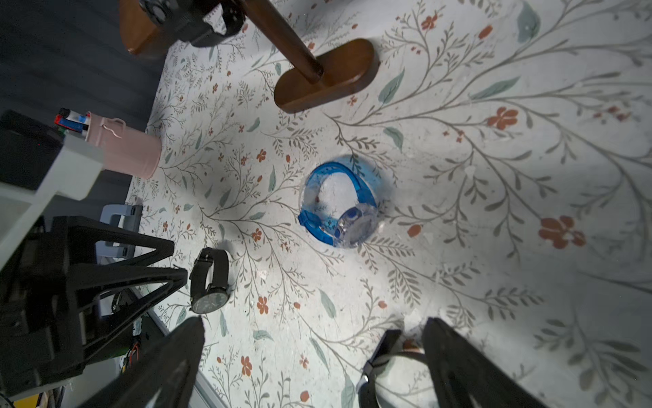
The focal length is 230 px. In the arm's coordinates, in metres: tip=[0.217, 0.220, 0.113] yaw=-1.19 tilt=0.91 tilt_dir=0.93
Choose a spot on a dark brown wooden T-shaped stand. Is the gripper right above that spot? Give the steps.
Dark brown wooden T-shaped stand: pixel (324, 78)
Going straight down, the gripper lands at: (392, 302)
Gap right in the picture ≈ -0.045 m
Gap up in the picture ≈ 0.200 m
Picture right, in the arm's axes = (cos(yaw), sin(yaw)) = (cos(-1.19), sin(-1.19)) = (0.372, -0.928)
Picture up, in the arm's axes = (-sin(yaw), cos(yaw)) = (0.928, 0.372)
Move = gap right × picture right + gap up × picture up = -0.045 × (0.372, -0.928) + 0.200 × (0.928, 0.372) = (0.169, 0.116) m
Target = tip + move = (0.217, 0.220) + (0.169, 0.116) = (0.386, 0.336) m
Length of the move = √(0.169² + 0.116²) = 0.205 m
Lined up (within 0.02 m)? 0.205 ≥ 0.02, so no
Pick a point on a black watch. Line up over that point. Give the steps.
Black watch: pixel (209, 298)
Going straight down, the gripper lands at: (392, 302)
Gap right in the picture ≈ -0.203 m
Gap up in the picture ≈ -0.008 m
Picture right, in the arm's axes = (cos(yaw), sin(yaw)) = (cos(-1.19), sin(-1.19)) = (0.372, -0.928)
Picture up, in the arm's axes = (-sin(yaw), cos(yaw)) = (0.928, 0.372)
Move = gap right × picture right + gap up × picture up = -0.203 × (0.372, -0.928) + (-0.008) × (0.928, 0.372) = (-0.083, 0.185) m
Target = tip + move = (0.217, 0.220) + (-0.083, 0.185) = (0.134, 0.405) m
Length of the move = √((-0.083)² + 0.185²) = 0.203 m
Lined up to begin with (within 0.02 m)? 0.203 ≥ 0.02, so no
